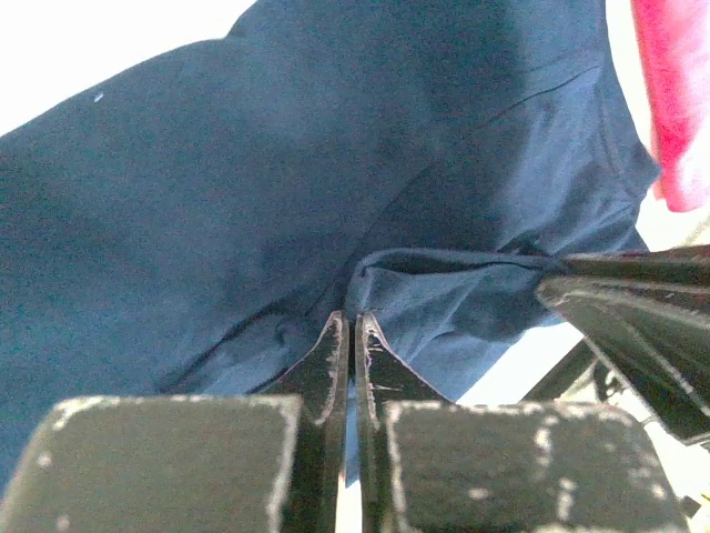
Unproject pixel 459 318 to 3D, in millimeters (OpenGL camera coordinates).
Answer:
(52, -28, -218)

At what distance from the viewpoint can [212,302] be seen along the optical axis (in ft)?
0.533

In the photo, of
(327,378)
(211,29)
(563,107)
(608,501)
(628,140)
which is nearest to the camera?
(608,501)

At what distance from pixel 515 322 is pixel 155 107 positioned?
185 mm

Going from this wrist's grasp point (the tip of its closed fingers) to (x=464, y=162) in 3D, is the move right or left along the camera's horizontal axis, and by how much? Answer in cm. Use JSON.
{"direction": "right", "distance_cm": 5.0}

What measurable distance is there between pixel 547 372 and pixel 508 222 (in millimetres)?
162

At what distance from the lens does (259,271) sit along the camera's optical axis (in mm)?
166

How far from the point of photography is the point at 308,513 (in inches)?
1.93

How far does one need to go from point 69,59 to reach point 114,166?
31 mm

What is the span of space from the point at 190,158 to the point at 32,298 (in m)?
0.066

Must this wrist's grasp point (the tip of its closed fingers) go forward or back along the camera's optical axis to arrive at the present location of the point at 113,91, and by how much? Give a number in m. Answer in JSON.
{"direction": "back", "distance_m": 0.024}

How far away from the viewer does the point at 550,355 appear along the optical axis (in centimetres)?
32.3

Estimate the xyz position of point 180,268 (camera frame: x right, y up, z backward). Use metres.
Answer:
(-0.063, -0.002, -0.153)

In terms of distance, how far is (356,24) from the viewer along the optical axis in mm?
153

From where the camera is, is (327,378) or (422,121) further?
(422,121)

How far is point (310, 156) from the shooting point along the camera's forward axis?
0.161m

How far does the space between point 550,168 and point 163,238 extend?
0.634ft

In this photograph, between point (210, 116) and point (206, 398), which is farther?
point (210, 116)

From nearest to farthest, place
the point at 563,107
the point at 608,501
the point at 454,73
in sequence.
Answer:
the point at 608,501
the point at 454,73
the point at 563,107

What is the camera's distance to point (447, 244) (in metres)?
0.208

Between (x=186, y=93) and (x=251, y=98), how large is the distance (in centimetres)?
2.1

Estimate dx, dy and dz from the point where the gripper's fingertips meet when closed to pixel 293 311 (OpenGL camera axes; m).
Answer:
(-0.025, -0.002, -0.028)

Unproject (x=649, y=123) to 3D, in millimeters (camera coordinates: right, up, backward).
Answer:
(190, 90, -274)

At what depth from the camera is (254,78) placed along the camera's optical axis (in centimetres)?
14.3

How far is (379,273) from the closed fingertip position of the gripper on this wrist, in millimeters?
21

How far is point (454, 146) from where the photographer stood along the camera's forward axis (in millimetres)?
189

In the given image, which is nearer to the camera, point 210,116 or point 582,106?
point 210,116
